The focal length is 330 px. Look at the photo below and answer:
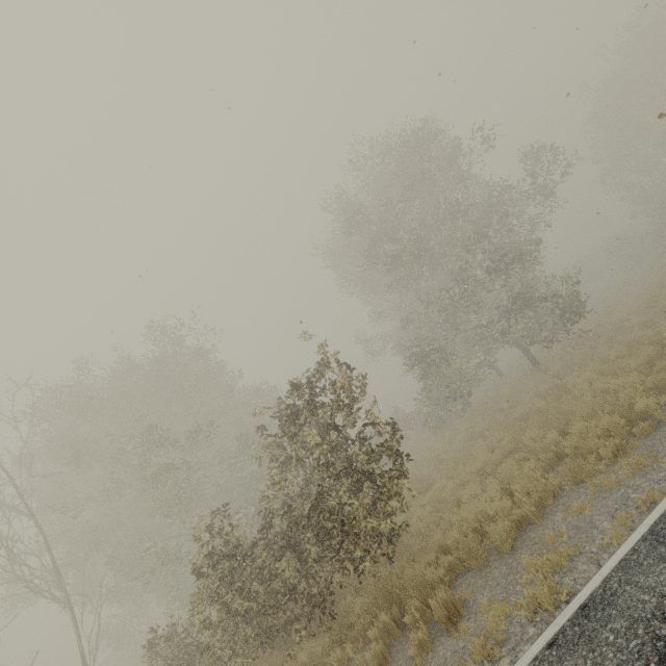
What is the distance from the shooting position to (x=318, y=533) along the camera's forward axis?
24.3 ft

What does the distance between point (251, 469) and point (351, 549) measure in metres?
13.4

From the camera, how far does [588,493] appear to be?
20.1 feet

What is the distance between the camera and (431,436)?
2402 cm

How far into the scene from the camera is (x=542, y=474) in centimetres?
749

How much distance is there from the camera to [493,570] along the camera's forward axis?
5.89m

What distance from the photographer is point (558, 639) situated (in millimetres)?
3717

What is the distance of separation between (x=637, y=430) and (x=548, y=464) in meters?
2.18

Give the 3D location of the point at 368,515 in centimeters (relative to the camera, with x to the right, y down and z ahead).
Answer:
(78, 396, 722)

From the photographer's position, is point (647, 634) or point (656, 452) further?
point (656, 452)

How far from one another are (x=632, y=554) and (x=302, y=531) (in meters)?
6.25

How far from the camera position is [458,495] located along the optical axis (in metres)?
9.62

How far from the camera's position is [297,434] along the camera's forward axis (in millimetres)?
8102

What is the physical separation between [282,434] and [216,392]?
1205 cm

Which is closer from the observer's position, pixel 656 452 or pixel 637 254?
pixel 656 452

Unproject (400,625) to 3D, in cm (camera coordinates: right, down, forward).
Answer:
(125, 544, 618)

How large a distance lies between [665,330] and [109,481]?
911 inches

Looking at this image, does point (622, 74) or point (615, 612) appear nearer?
point (615, 612)

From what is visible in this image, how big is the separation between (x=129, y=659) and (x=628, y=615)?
1226 inches

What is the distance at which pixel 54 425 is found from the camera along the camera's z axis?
1744cm

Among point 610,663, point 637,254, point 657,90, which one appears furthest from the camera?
point 637,254

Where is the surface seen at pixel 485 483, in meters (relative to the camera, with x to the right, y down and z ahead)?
(4.28, 4.23, 9.36)

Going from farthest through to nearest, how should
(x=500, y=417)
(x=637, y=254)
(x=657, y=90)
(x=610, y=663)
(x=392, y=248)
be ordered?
(x=637, y=254), (x=657, y=90), (x=392, y=248), (x=500, y=417), (x=610, y=663)
